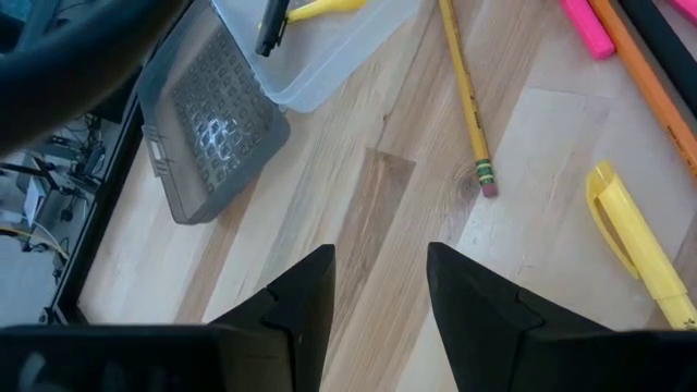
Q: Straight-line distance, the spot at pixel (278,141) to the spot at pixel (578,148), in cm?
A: 20.4
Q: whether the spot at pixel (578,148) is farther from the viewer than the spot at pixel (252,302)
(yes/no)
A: Yes
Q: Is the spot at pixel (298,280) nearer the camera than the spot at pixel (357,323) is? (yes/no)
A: Yes
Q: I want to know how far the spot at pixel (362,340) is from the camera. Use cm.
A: 21.9
